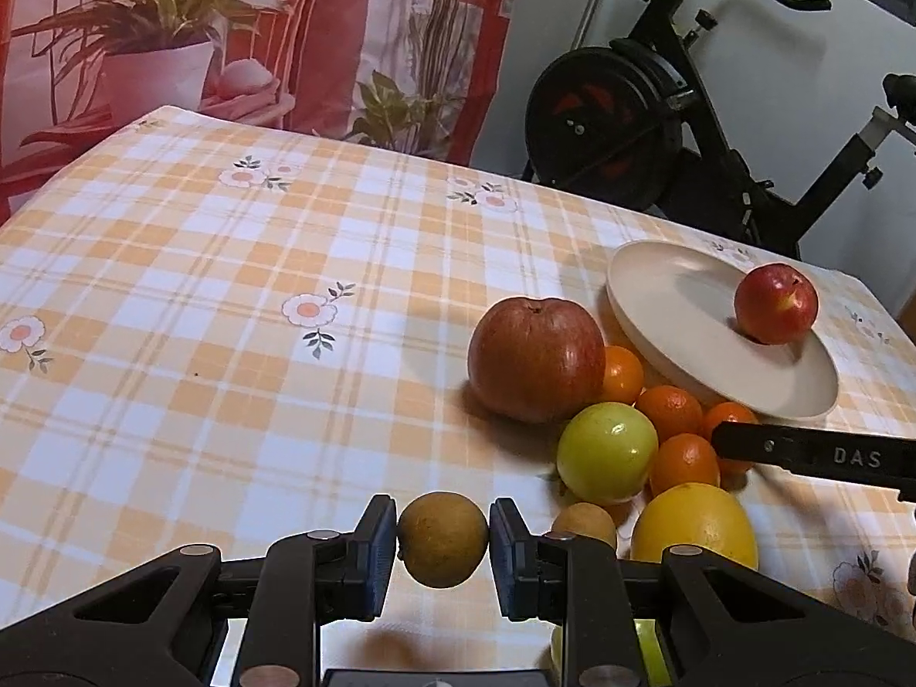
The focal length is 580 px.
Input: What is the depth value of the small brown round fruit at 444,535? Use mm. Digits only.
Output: 144
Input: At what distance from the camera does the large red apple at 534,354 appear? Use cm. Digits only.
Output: 25.5
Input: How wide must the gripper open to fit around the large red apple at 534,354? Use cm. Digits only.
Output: 6.4
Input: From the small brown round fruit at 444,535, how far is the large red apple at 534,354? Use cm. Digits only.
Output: 12.8
